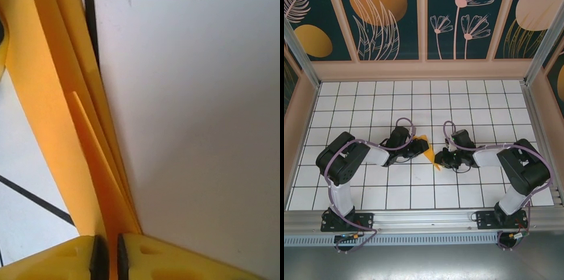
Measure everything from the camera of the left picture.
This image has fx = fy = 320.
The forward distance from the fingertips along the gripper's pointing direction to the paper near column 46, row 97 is 1.7 cm.
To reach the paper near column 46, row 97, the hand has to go left.
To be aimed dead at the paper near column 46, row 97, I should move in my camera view up.
